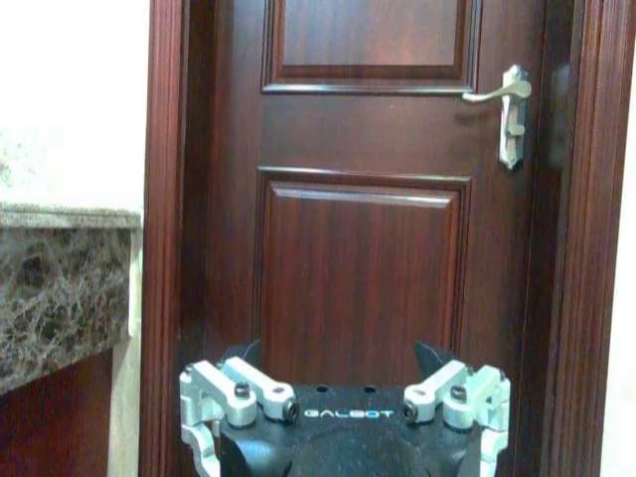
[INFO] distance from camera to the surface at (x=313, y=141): 0.69m
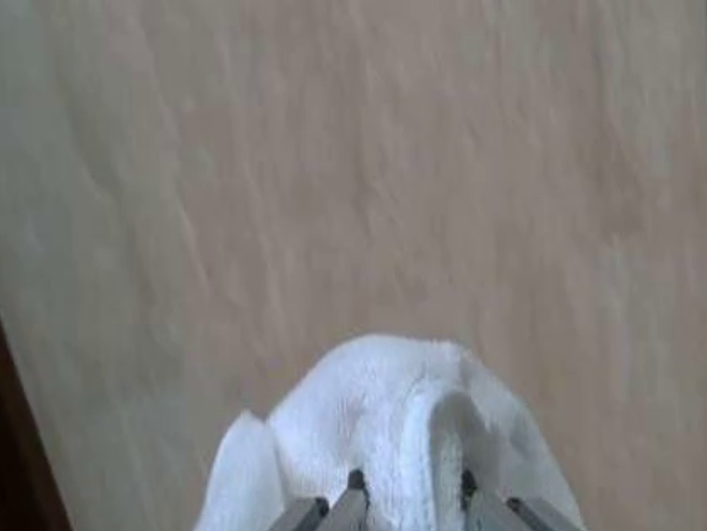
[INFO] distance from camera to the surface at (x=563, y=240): 0.39m
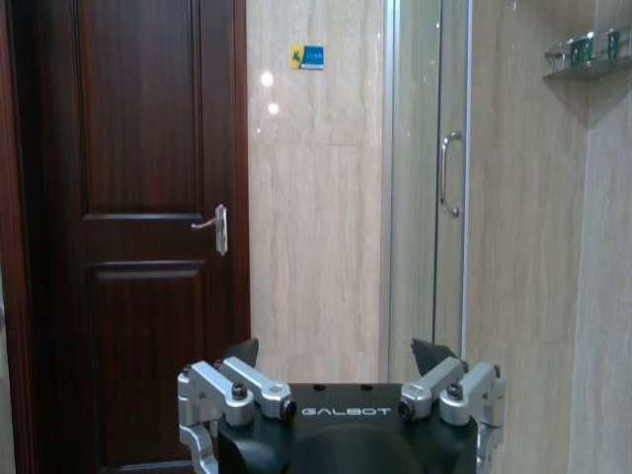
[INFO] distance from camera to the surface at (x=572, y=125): 1.38m
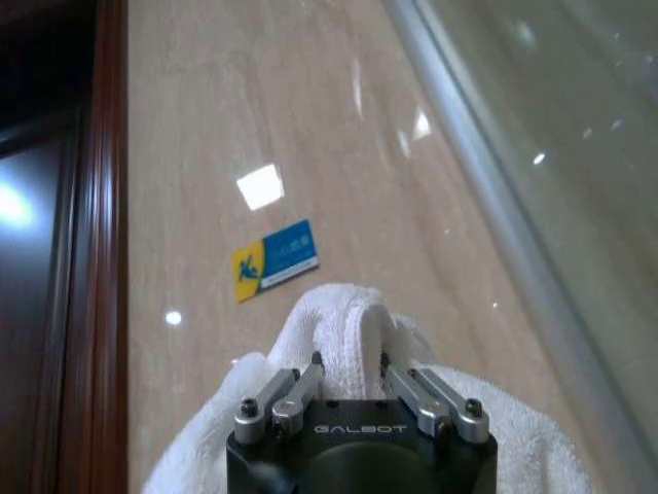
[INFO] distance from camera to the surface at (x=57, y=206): 0.68m
